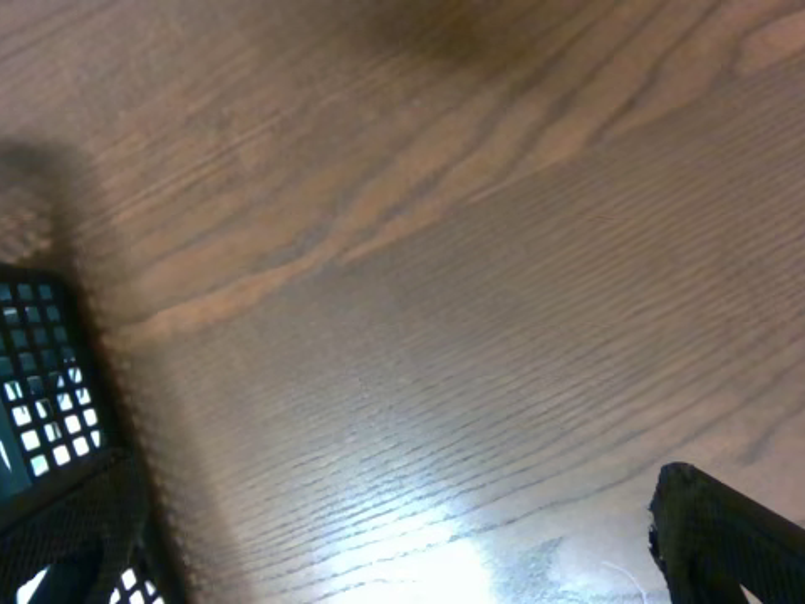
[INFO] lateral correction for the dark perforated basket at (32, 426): left
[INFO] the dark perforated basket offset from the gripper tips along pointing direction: 5.2 in
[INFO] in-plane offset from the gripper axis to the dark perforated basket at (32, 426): left 6.7 in, down 3.5 in
